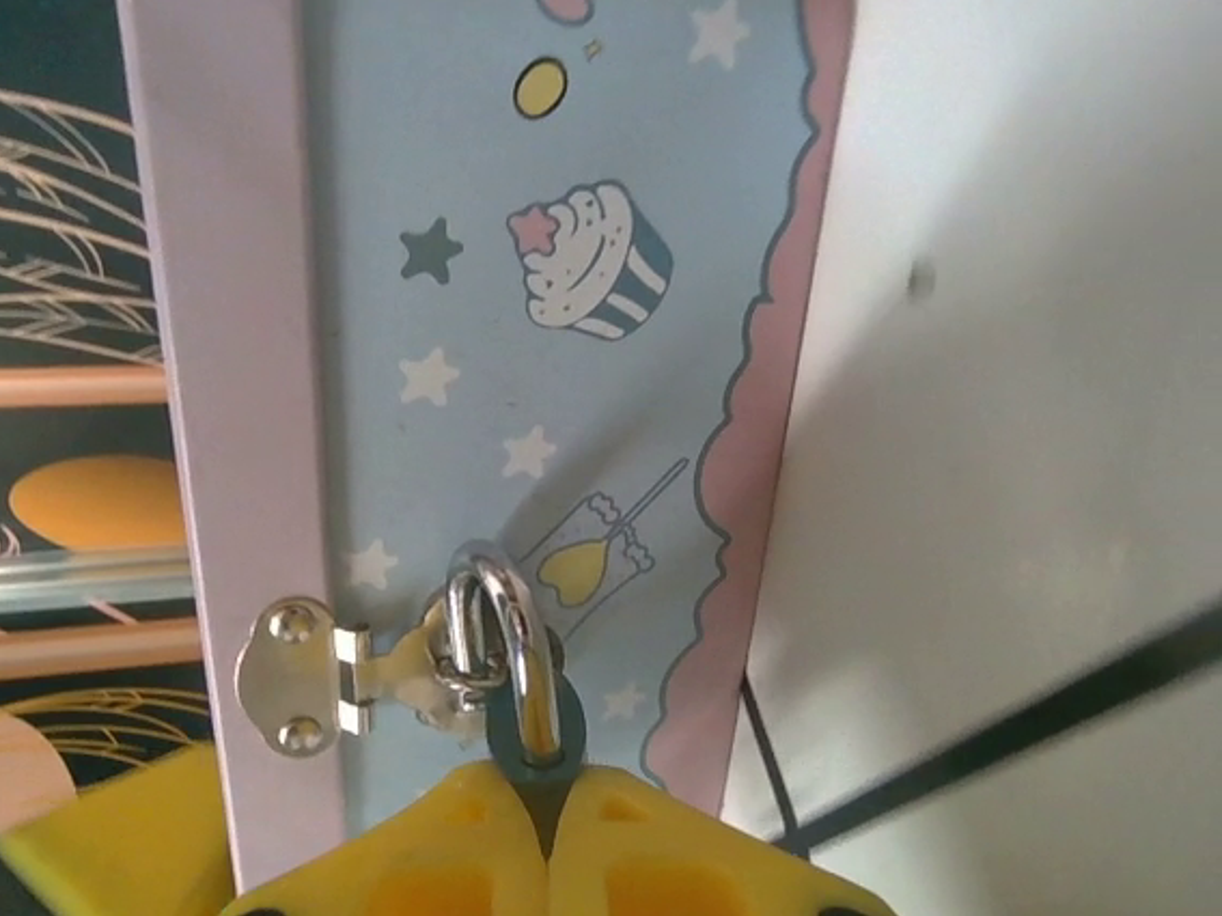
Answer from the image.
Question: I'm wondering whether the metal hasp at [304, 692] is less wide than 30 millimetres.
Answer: Yes.

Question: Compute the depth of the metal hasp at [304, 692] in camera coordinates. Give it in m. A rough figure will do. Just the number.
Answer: 0.11

